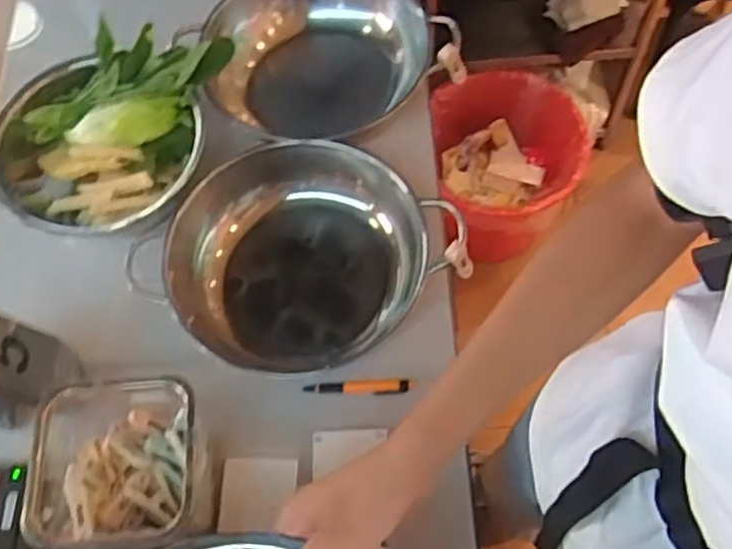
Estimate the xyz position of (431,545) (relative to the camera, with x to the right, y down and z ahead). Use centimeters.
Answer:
(6.8, 28.5, 80.8)

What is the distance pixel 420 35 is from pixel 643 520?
2.202ft

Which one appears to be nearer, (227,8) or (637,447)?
(637,447)

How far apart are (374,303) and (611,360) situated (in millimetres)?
382

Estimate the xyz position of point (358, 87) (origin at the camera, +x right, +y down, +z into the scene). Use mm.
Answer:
(-10, -262, 1080)

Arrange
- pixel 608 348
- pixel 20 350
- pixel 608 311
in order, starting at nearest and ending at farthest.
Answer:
pixel 608 311 < pixel 608 348 < pixel 20 350

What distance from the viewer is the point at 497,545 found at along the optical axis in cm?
142.5

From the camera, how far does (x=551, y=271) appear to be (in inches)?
20.64

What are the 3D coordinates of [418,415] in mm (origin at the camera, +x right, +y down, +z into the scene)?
(36, 98, 538)

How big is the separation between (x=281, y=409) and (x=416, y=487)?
14.69 inches

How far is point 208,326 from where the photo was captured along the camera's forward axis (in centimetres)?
85.3

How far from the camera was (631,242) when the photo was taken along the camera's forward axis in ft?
1.677

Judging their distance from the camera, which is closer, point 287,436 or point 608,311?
point 608,311

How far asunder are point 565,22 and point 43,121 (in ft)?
3.434

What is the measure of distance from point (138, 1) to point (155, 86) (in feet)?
1.670

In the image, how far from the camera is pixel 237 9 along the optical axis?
1023mm

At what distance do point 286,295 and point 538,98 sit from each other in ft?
3.068

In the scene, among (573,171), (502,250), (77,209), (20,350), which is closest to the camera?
(20,350)

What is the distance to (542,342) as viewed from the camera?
1.767 feet

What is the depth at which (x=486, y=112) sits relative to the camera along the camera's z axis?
1.662m

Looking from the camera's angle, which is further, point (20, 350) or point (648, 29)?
point (648, 29)

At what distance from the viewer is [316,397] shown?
88.3 centimetres

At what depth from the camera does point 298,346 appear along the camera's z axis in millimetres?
899
